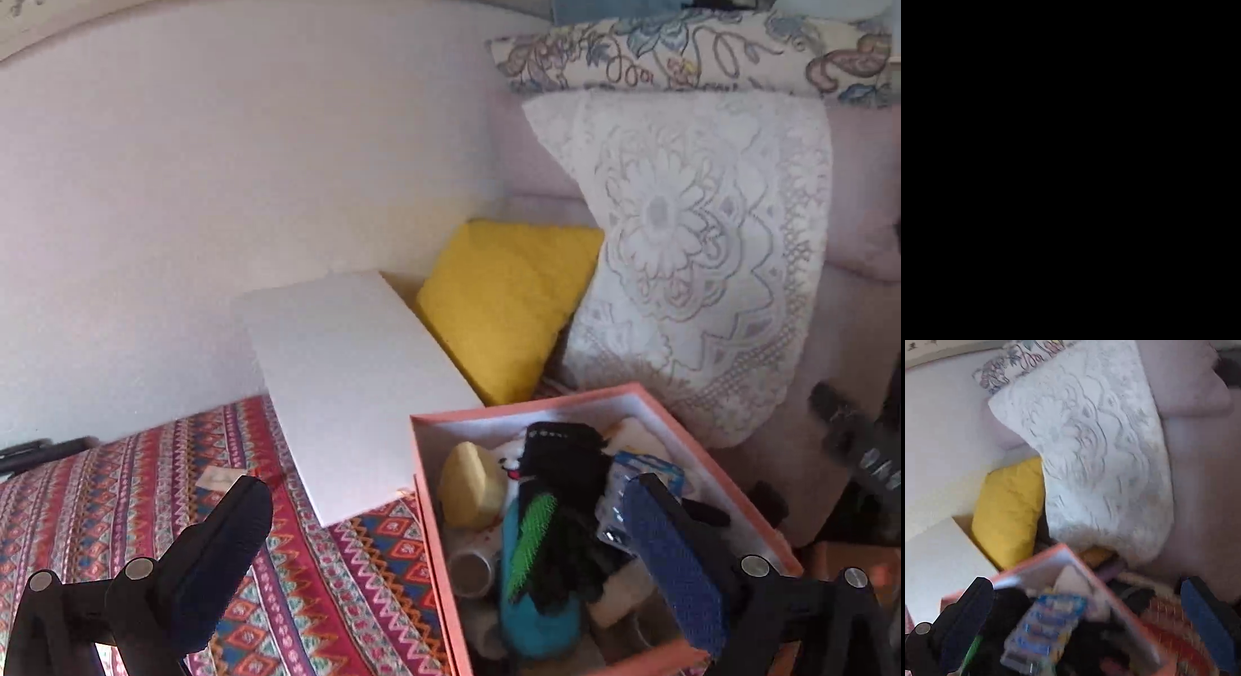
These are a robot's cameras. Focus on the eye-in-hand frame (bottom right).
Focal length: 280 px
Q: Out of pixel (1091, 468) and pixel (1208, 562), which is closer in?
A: pixel (1208, 562)
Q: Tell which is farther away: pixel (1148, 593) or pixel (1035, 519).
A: pixel (1035, 519)
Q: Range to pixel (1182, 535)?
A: 0.489 m
